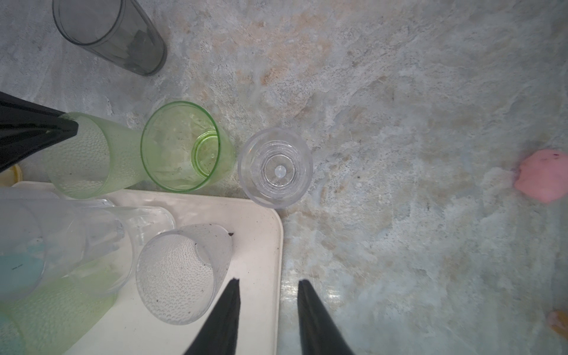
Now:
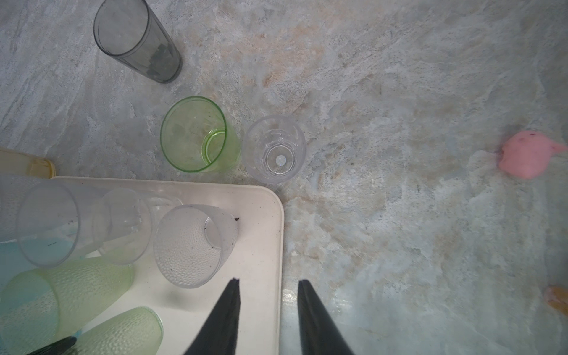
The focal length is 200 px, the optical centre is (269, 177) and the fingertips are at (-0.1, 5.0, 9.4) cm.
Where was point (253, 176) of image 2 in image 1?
[249, 187]
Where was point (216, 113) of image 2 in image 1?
[206, 118]
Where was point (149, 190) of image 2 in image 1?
[132, 200]
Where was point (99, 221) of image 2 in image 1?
[72, 240]
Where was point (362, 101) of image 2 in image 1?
[372, 106]
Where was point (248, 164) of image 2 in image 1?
[243, 176]
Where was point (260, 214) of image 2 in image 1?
[257, 229]
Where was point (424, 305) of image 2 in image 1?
[426, 327]
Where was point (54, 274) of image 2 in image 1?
[19, 307]
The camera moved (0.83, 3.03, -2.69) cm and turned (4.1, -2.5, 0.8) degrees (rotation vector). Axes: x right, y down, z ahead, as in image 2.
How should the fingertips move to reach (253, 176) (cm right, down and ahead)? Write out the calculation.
Match in image 1: (249, 187)
Lens distortion: small
Corrected for the turn = (249, 187) rotated by (-4.1, 2.5, -0.8) degrees = (258, 202)
Disparity in y = 202 - 176 = 26 px
Pixels from centre = 202 - 177 = 25 px
Depth = (focal length * move down - pixels from centre * move ahead) / disparity = (200 * 3.03 - 25 * (-2.69)) / 26 = (606 - (-67.25)) / 26 = 673.25 / 26 = 25.9 cm
Right of the camera = (x - centre x) * depth / focal length = (253 - 269) * 25.9 / 200 = -2.1 cm
Down from the camera = (y - centre y) * depth / focal length = (176 - 177) * 25.9 / 200 = -0.1 cm
From the fingertips = (right, down, depth) - fingertips = (-2.1, -0.1, 25.9) - (-0.1, 5.0, 9.4) = (-2.0, -5.1, 16.5) cm
If I closed now, would that point be between the fingertips? no
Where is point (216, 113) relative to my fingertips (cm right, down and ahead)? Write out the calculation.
Match in image 1: (206, 118)
Lens distortion: small
Corrected for the turn = (206, 118) rotated by (-4.1, 2.5, -0.8) degrees = (216, 135)
Disparity in y = 135 - 113 = 22 px
Pixels from centre = 135 - 177 = -42 px
Depth = (focal length * move down - pixels from centre * move ahead) / disparity = (200 * 3.03 - (-42) * (-2.69)) / 22 = (606 - 112.98) / 22 = 493.02 / 22 = 22.4 cm
Right of the camera: about -6.0 cm
Down from the camera: about -6.7 cm
From the fingertips = (right, down, depth) - fingertips = (-6.0, -6.7, 22.4) - (-0.1, 5.0, 9.4) = (-5.9, -11.7, 13.0) cm
If I closed now, would that point be between the fingertips? no
